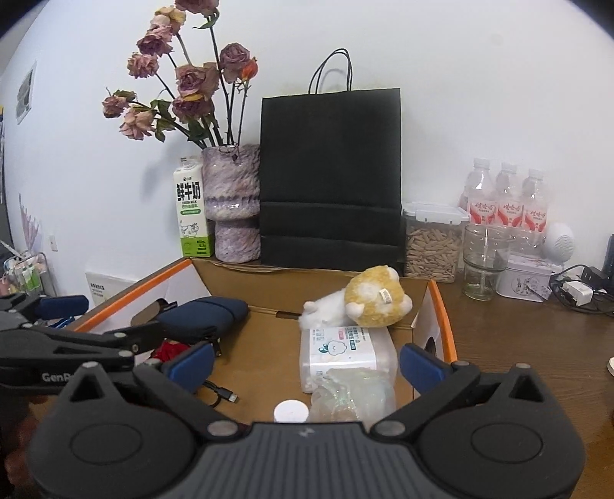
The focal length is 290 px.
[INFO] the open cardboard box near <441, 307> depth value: 24.7 centimeters.
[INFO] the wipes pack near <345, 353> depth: 23.8 centimeters.
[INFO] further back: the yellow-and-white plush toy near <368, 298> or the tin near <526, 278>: The tin.
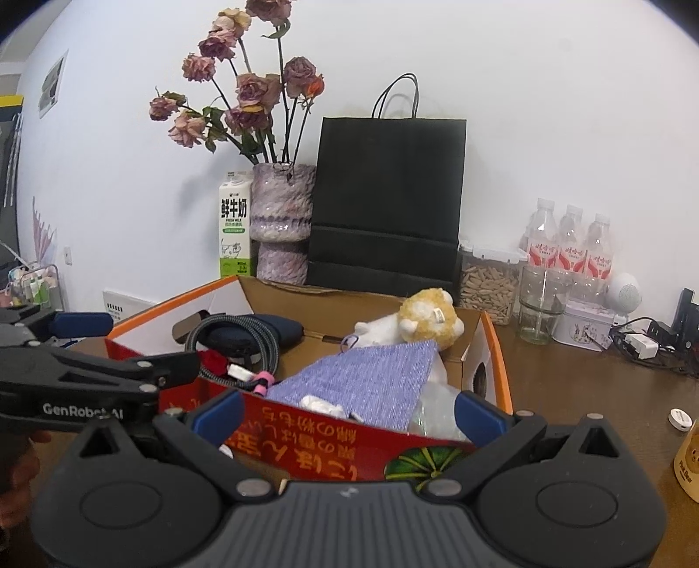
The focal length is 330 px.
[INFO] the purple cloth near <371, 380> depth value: 25.7 centimeters.
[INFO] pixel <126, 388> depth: 9.8 centimeters.
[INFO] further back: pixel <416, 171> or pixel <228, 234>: Pixel <228, 234>.
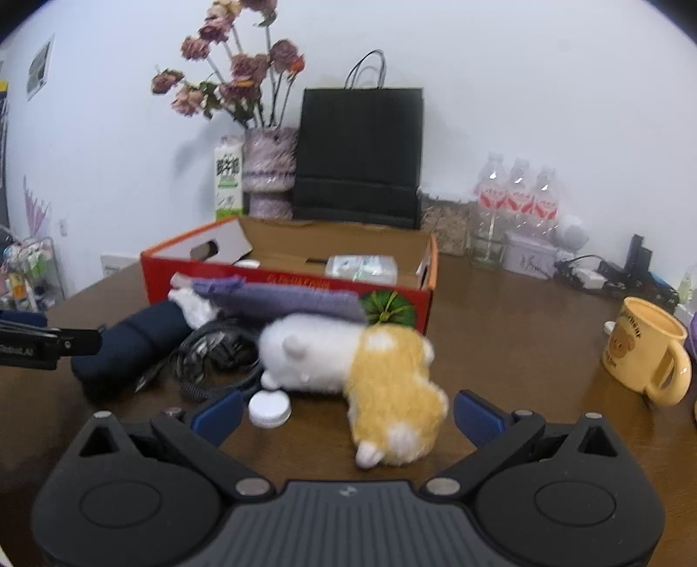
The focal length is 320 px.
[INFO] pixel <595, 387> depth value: 26.1 centimeters.
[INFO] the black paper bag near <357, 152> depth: 58.4 centimeters.
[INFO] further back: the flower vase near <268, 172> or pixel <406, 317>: The flower vase near <268, 172>.
